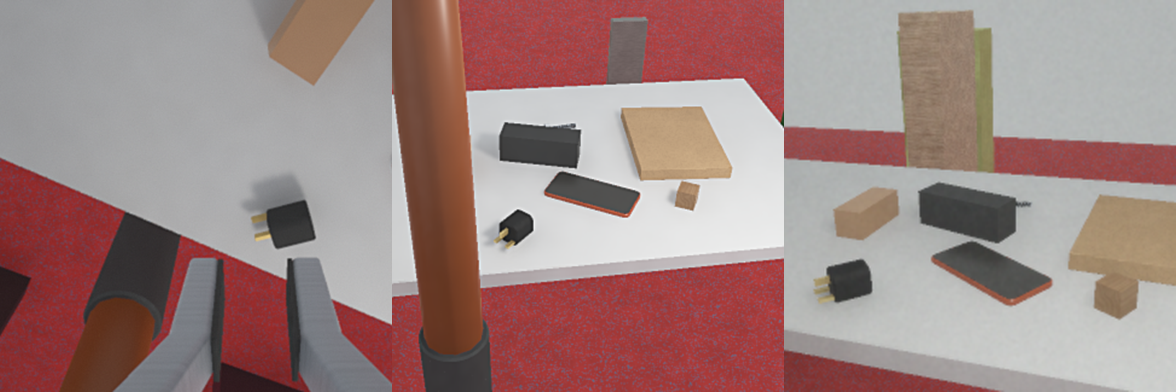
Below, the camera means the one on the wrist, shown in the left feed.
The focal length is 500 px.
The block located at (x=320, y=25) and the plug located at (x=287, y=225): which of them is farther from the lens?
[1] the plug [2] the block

1

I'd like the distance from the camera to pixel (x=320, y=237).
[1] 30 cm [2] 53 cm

2

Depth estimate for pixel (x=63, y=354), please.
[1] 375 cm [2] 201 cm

2

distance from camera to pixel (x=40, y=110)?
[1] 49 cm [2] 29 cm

1

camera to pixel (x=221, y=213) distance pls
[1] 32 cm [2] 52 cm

2

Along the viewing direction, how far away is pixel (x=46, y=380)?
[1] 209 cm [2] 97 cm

1

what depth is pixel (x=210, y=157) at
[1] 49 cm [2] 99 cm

1

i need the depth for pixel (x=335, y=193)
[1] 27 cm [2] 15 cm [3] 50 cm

3

